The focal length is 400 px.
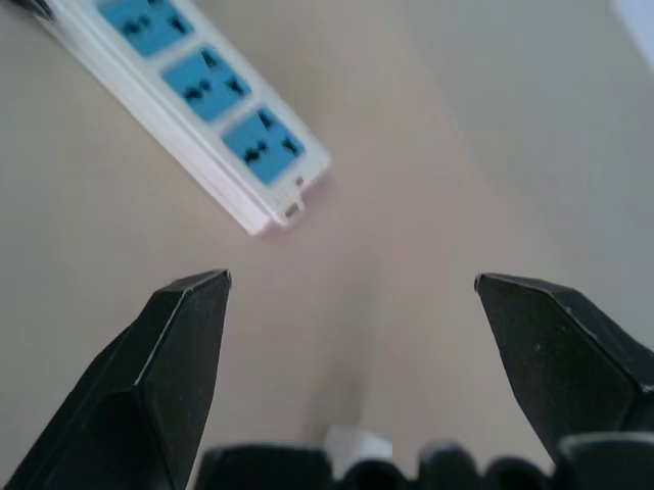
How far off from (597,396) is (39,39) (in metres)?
0.282

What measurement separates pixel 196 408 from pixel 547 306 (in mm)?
70

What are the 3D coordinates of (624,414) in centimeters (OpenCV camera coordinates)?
(4.5, 2.6, 6.0)

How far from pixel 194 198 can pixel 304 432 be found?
0.143 metres

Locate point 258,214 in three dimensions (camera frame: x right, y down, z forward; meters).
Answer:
(-0.035, -0.016, 0.221)

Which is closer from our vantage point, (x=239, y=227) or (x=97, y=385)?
(x=97, y=385)

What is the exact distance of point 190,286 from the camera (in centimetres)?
8.0

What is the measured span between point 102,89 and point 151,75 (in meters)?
0.045

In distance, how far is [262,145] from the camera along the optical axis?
0.217 metres

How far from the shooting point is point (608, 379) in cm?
6.1

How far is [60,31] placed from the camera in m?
0.210

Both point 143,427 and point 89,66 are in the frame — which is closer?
point 143,427

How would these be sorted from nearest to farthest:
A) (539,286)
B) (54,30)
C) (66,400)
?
(66,400) → (539,286) → (54,30)

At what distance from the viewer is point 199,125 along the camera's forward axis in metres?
0.204

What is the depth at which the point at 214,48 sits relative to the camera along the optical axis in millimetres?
217

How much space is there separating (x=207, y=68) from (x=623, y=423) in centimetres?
22.2

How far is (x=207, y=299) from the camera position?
0.088m

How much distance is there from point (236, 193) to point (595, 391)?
185mm

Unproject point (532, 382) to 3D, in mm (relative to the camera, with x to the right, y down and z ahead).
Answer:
(42, 27, 79)

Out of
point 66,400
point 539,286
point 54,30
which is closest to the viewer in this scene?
point 66,400

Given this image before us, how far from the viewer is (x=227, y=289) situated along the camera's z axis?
0.351 feet

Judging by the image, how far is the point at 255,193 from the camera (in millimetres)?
210

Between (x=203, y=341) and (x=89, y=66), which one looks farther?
(x=89, y=66)
